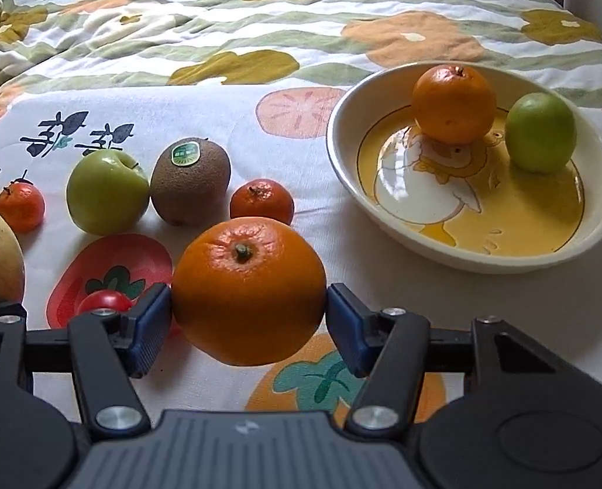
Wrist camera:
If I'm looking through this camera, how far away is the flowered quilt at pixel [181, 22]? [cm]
94.0 cm
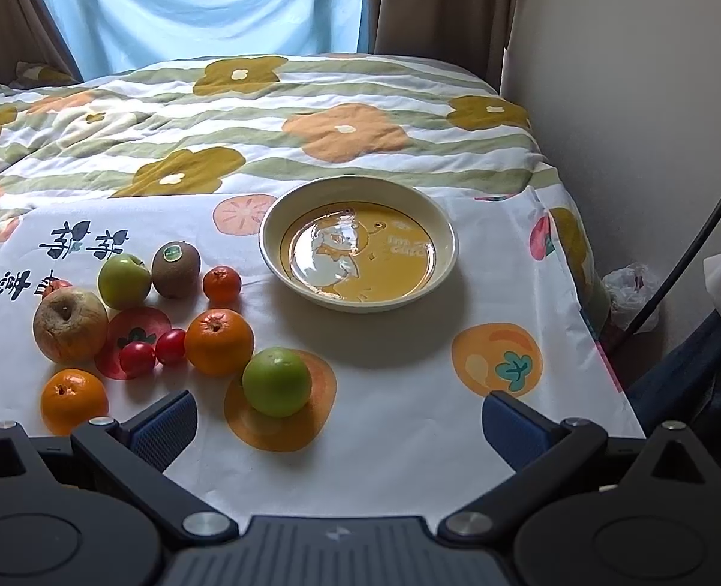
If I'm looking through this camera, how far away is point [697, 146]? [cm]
63.3 cm
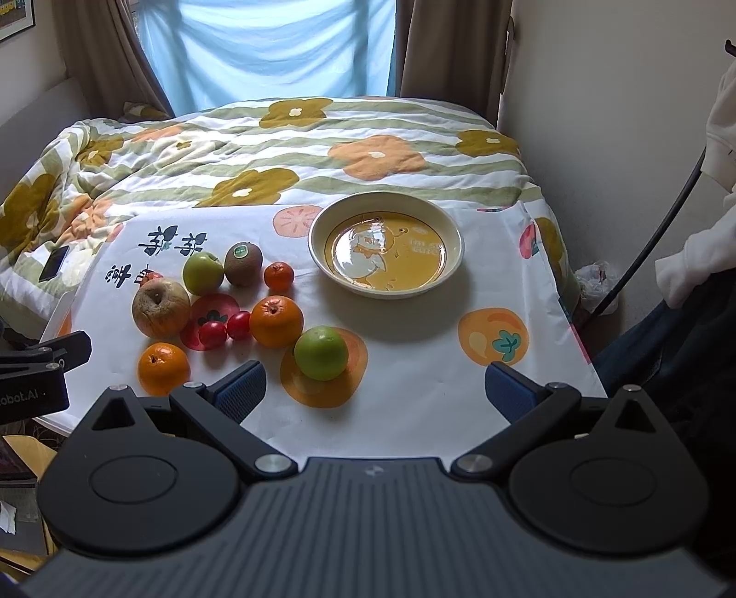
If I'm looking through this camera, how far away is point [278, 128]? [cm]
111.9 cm
